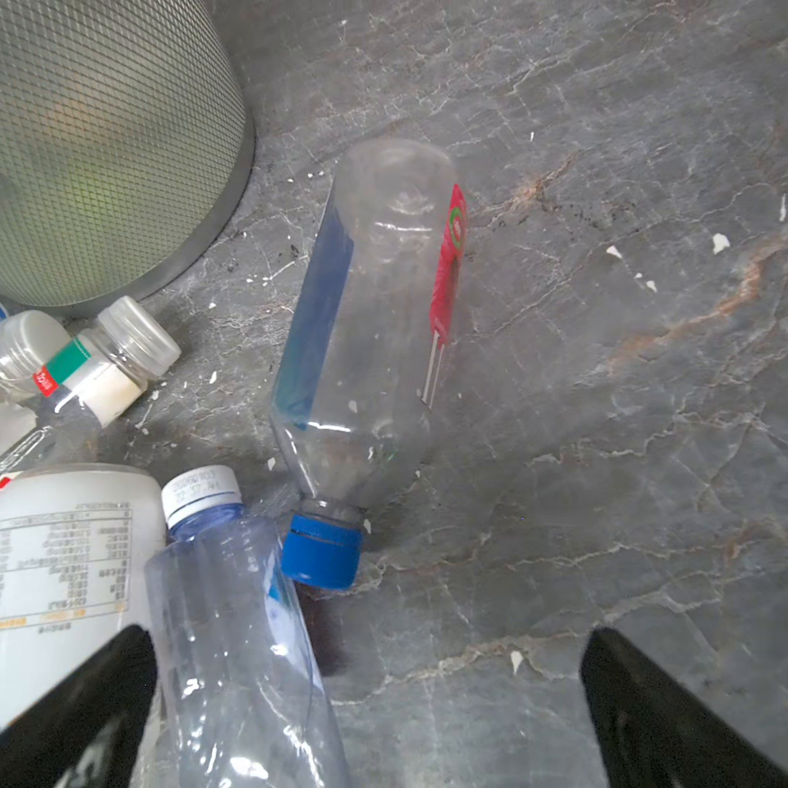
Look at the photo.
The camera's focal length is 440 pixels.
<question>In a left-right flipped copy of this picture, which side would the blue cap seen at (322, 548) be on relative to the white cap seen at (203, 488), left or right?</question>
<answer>left</answer>
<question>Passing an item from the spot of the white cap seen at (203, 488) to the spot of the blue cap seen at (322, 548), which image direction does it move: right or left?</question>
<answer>right</answer>
